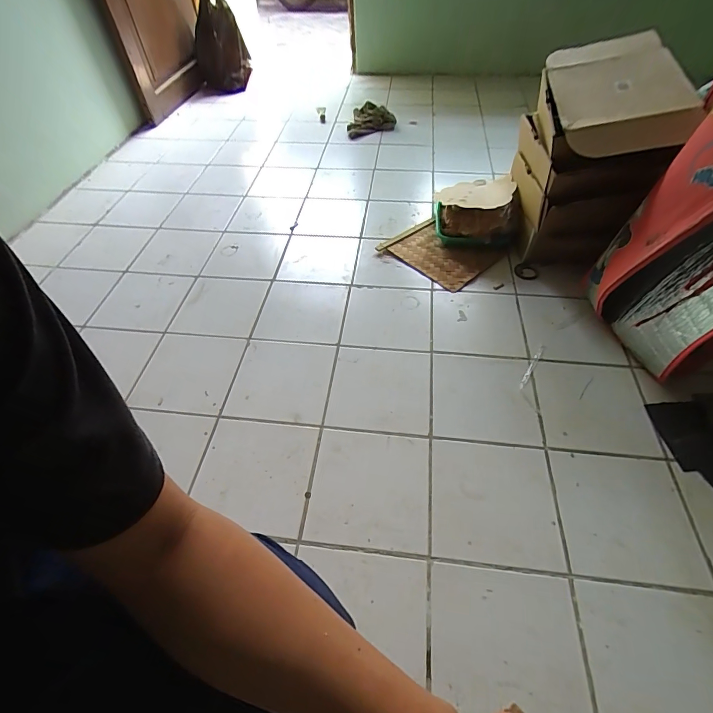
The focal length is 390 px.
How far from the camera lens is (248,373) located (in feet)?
2.849

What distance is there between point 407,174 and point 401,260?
0.497 metres

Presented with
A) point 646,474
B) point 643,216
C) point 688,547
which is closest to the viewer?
point 688,547

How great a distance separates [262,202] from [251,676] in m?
1.358

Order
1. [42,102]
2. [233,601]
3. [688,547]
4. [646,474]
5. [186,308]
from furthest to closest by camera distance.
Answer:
1. [42,102]
2. [186,308]
3. [646,474]
4. [688,547]
5. [233,601]

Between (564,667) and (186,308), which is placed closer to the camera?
(564,667)

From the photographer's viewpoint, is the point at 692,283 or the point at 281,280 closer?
the point at 692,283

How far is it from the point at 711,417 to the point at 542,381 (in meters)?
0.313

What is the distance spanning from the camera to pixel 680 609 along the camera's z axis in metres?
0.571

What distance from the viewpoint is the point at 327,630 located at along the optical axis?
27.3 cm

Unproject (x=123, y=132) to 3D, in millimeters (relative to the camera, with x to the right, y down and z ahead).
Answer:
(-958, -920, 1606)

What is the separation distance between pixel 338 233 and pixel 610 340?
31.27 inches

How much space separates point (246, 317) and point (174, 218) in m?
0.614

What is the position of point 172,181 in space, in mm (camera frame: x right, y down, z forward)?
(-685, -651, 1454)

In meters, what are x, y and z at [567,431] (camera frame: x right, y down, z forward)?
(0.412, 0.147, 0.758)

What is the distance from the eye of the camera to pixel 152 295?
107.8cm

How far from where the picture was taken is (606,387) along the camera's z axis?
2.671 feet

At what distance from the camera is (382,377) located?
85.9cm

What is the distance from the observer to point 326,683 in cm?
25.6

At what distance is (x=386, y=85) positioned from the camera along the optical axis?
1.986 meters

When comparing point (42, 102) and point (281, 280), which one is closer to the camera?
point (281, 280)

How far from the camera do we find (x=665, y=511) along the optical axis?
65.9 cm

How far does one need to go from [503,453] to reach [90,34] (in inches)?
79.12
